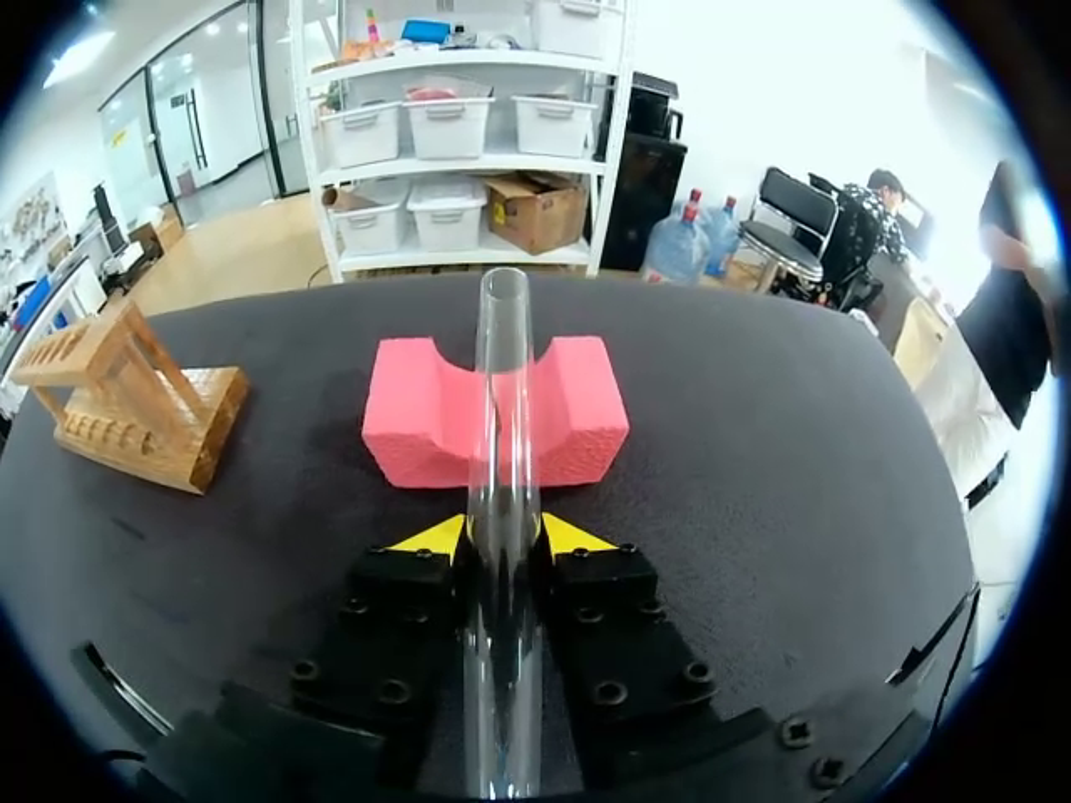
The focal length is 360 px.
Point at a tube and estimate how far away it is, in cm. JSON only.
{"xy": [504, 636], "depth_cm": 8.2}
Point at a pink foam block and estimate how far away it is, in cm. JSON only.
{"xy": [422, 410], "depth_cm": 10.5}
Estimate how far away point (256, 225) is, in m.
2.081
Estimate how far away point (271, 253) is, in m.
1.749
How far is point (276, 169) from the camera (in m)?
2.219
